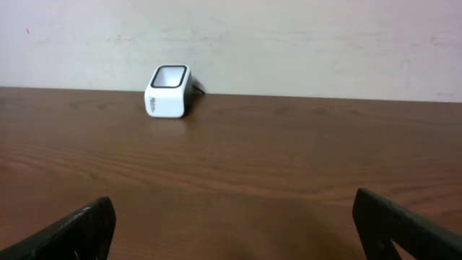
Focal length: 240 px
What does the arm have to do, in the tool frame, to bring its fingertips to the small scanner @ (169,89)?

left: 12.7 centimeters, down: 5.7 centimeters, forward: 40.5 centimeters

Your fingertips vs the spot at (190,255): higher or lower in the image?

higher

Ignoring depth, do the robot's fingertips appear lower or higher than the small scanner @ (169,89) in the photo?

lower

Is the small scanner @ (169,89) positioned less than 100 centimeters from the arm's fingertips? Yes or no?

yes

